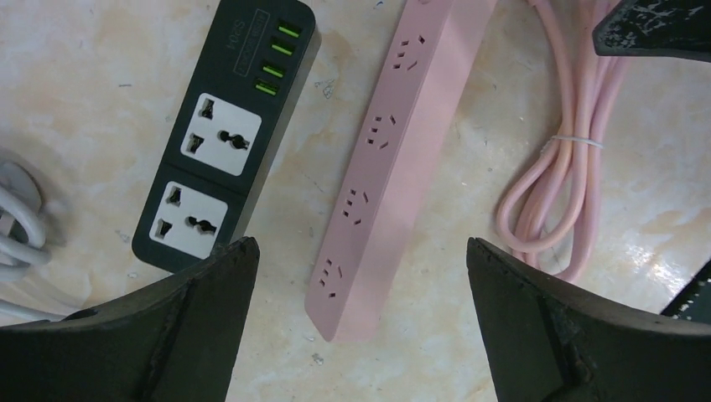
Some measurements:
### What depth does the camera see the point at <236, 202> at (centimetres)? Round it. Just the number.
19

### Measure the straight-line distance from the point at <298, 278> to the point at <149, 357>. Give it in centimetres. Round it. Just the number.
16

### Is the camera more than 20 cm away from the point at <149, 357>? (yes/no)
no

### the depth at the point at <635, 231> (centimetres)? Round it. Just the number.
24

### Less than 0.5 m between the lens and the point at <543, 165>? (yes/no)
yes

